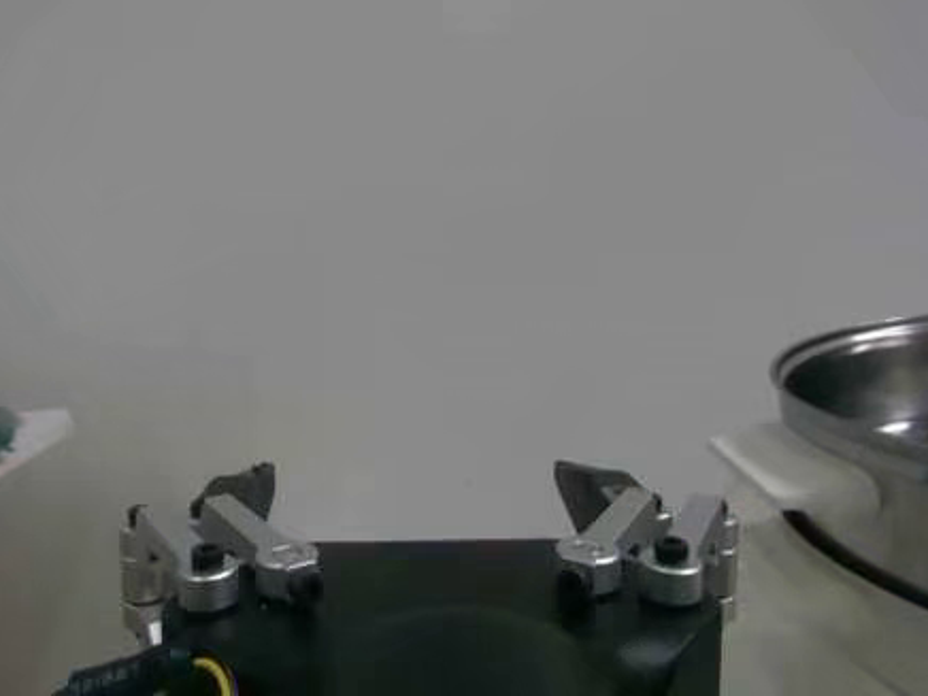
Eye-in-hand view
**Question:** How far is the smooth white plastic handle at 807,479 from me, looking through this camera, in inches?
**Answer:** 12.8 inches

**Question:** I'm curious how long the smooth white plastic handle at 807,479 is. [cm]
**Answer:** 7.6 centimeters

